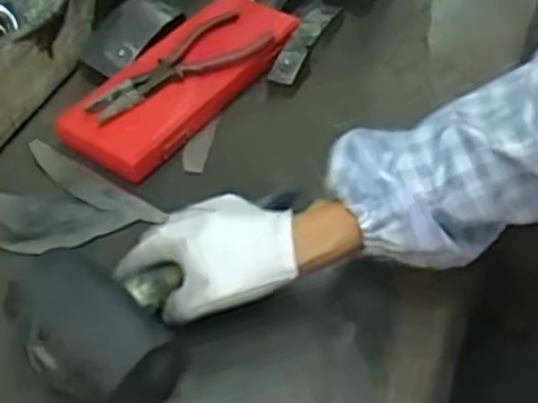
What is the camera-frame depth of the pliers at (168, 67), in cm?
71.3
